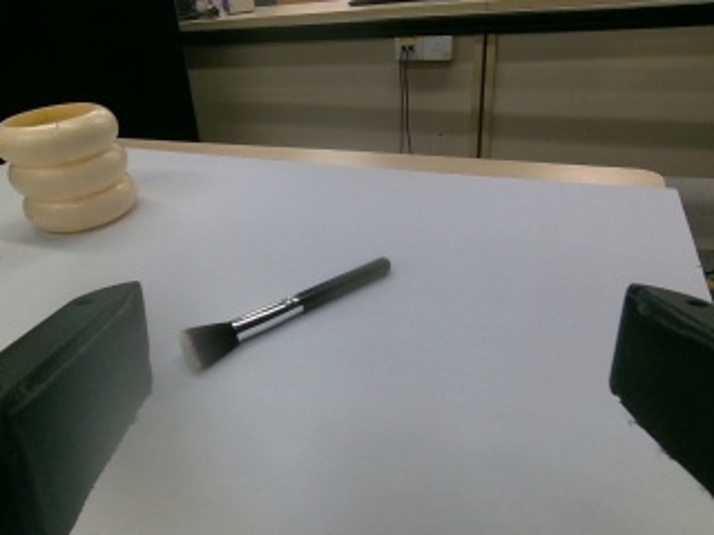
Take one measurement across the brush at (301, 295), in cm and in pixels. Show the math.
Actual size ≈ 14.0 cm
Edge pixels: (186, 353), (376, 258)
Size in the image = √((376 - 186)² + (353 - 258)²) = 212 px
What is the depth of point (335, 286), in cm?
31.7
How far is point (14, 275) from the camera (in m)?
0.388
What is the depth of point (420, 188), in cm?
45.9
